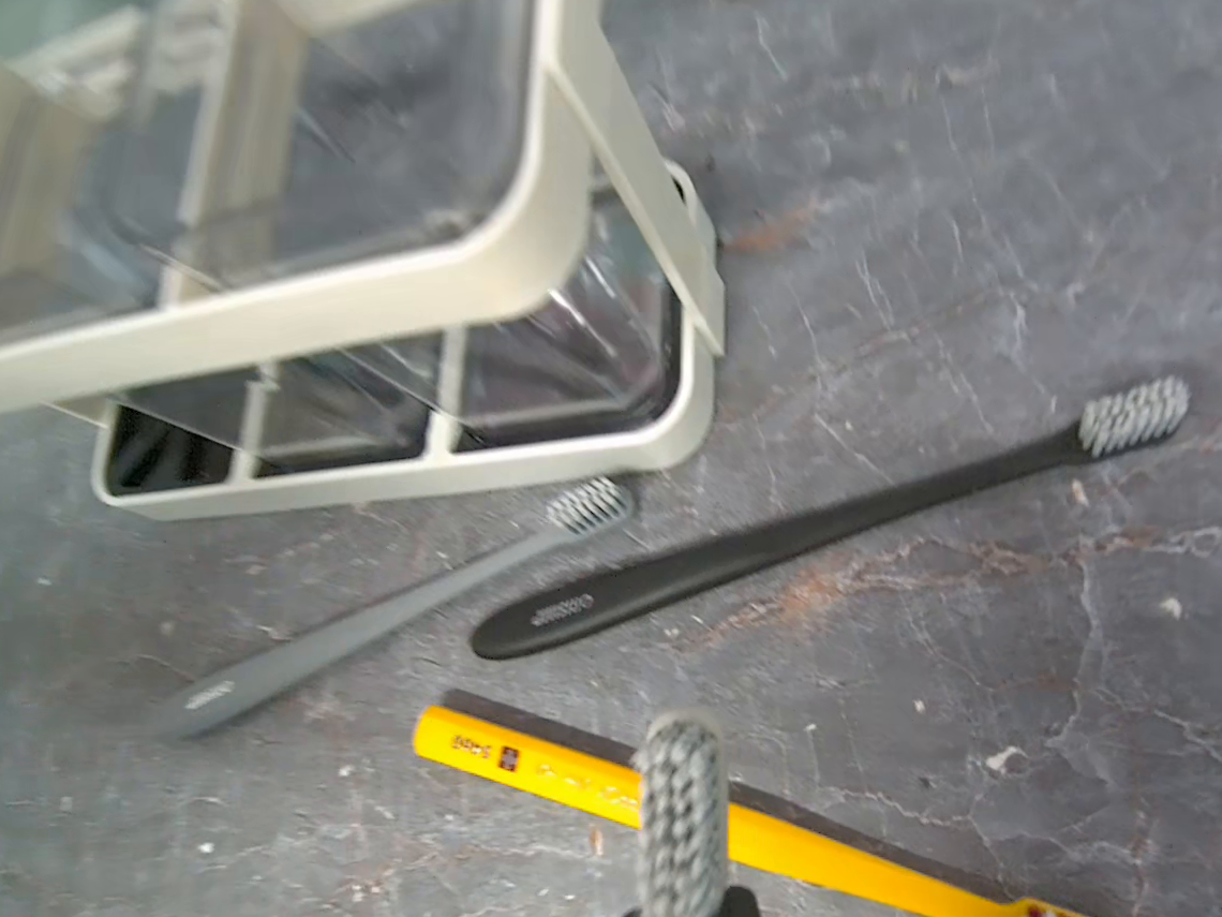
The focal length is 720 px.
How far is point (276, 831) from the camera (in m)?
0.22
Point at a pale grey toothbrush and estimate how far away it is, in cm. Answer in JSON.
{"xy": [593, 508], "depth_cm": 20.0}
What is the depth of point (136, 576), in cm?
27.2
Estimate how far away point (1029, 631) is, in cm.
16.6
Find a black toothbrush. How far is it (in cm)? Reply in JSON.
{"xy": [1129, 419], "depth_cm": 15.6}
